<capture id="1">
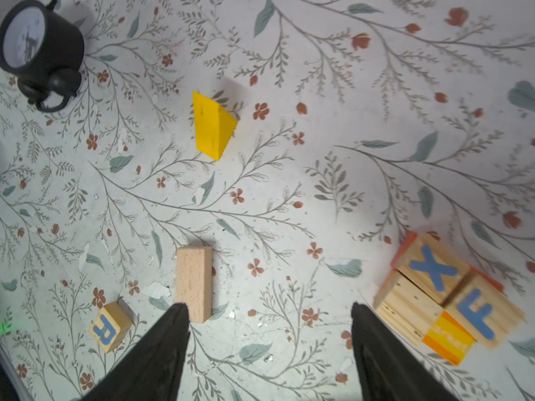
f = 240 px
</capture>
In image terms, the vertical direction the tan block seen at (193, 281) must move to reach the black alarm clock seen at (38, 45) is up.
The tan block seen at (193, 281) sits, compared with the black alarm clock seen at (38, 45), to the right in the photo.
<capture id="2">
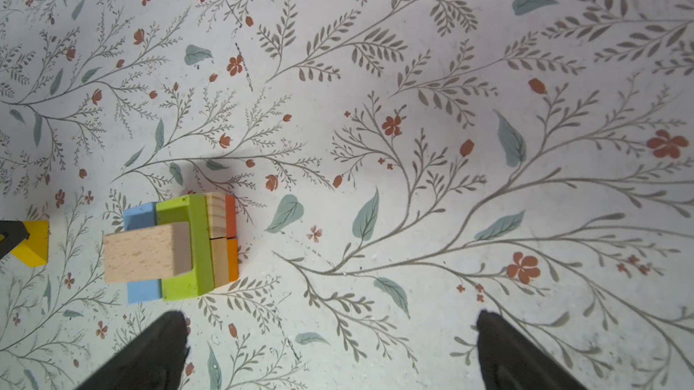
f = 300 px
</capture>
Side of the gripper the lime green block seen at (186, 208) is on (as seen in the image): left
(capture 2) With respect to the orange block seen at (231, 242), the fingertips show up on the right side of the frame.
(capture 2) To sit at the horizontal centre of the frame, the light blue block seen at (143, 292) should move right.
